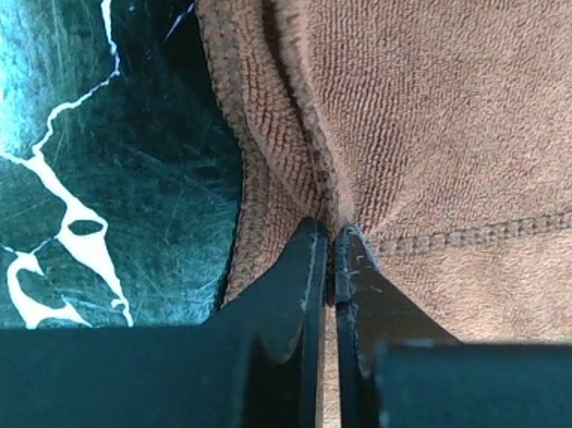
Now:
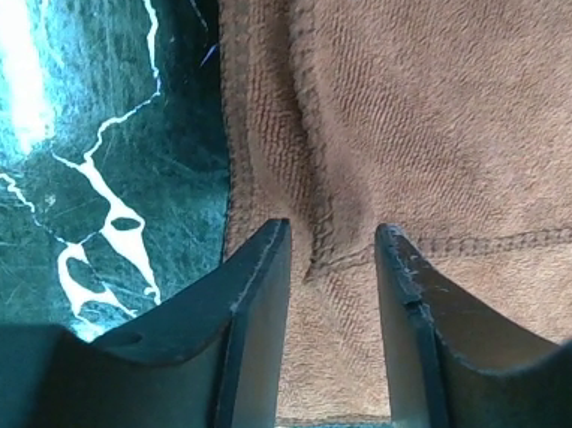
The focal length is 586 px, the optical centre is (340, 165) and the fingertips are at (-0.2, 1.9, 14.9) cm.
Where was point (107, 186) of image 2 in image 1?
[61, 184]
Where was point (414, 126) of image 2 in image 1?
[401, 113]
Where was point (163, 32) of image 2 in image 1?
out of view
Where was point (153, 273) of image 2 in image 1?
[120, 282]
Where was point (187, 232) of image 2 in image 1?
[158, 234]
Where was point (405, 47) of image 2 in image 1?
[389, 25]
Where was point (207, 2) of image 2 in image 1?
out of view
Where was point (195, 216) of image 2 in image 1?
[166, 214]
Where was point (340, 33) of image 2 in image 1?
[313, 14]
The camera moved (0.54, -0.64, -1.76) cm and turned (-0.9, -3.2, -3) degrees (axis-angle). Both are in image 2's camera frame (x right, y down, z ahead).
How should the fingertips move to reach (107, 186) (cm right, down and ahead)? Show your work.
Match in image 1: (61, 184)
Lens distortion: small
Without the rotation = (61, 184) rotated by (0.9, 3.2, 3) degrees = (100, 161)
Shift in y = 161 - 186 = -25 px
Pixels from centre = 161 - 165 = -4 px
Depth = (focal length × move down - pixels from centre × move ahead) / shift = (586 × (-0.64) - (-4) × (-1.76)) / (-25) = (-375.04 - 7.04) / (-25) = -382.08 / (-25) = 15.3 cm
Right of the camera = (x - centre x) × depth / focal length = (107 - 340) × 15.3 / 586 = -6.1 cm
Down from the camera = (y - centre y) × depth / focal length = (186 - 165) × 15.3 / 586 = 0.5 cm
From the fingertips = (right, down, depth) - fingertips = (-6.1, 0.5, 15.3) - (-0.2, 1.9, 14.9) = (-5.9, -1.4, 0.4) cm
Between the fingers? no
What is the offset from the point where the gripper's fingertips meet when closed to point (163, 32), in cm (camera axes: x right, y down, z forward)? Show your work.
Match in image 1: out of view, so can't triangulate
Depth by eye ≈ 13.5 cm
Right of the camera = (x - centre x) × depth / focal length = (163 - 340) × 13.5 / 586 = -4.1 cm
Down from the camera = (y - centre y) × depth / focal length = (32 - 165) × 13.5 / 586 = -3.1 cm
From the fingertips = (right, down, depth) - fingertips = (-4.1, -3.1, 13.5) - (-0.2, 1.9, 14.9) = (-3.9, -5.0, -1.4) cm
Between the fingers? no
